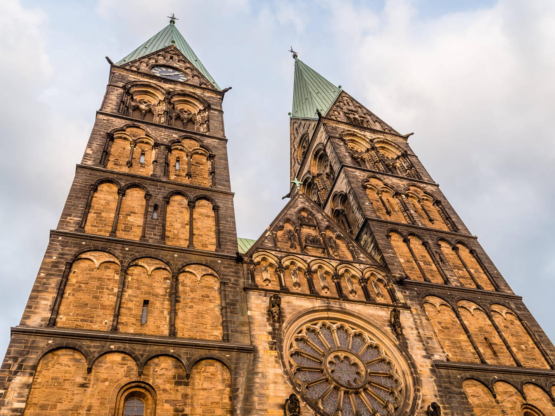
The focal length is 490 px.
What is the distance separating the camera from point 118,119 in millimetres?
19766

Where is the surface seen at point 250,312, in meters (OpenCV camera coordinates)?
(-0.74, 2.87, 13.36)

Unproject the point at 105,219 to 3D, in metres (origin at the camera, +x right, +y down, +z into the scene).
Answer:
(-5.21, 0.34, 14.87)

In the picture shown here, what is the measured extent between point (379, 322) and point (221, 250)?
5.27 m

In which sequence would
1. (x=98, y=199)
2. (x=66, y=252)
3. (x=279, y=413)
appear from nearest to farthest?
(x=279, y=413), (x=66, y=252), (x=98, y=199)

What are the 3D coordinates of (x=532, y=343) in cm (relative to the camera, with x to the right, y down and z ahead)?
(853, 452, 1619)

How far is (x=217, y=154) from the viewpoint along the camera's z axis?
19.9 meters

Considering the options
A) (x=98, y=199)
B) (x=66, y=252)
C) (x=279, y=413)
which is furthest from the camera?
(x=98, y=199)

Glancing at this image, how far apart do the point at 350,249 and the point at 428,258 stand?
3360 mm

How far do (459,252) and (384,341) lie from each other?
718 centimetres

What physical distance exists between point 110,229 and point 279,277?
5257mm

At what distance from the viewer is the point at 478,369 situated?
14208mm

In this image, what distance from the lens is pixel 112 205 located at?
1555 centimetres

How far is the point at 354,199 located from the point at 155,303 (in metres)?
11.2

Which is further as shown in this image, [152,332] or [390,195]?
[390,195]

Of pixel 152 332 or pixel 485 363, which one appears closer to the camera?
pixel 152 332

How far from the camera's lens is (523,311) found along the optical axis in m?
17.4

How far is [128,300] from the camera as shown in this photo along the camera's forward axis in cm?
1249

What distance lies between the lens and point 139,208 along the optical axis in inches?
623

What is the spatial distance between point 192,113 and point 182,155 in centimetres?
449

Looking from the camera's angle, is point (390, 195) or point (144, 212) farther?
point (390, 195)

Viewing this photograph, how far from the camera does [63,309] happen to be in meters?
11.7

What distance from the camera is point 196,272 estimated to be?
1406 cm
